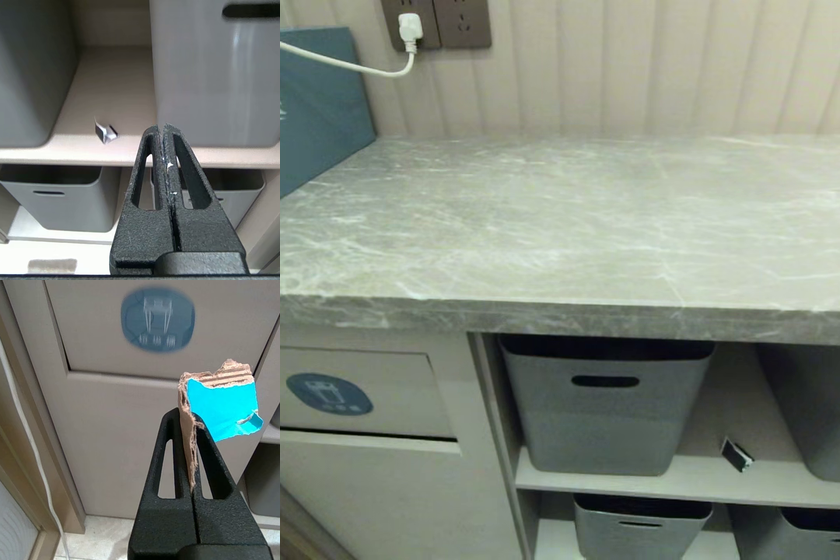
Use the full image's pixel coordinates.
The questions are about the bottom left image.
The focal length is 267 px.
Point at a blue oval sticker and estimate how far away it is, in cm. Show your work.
Position in the image: (157, 319)
Opposite edges: (121, 319), (194, 319)
Span in pixels = 194 − 121 = 73 px
Physical span ≈ 10.0 cm
Distance = focal length × physical span ÷ span in pixels = 267 × 10.0 ÷ 73 = 36.6 cm
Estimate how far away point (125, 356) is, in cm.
41.2
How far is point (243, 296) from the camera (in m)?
0.322
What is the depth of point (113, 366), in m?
0.430
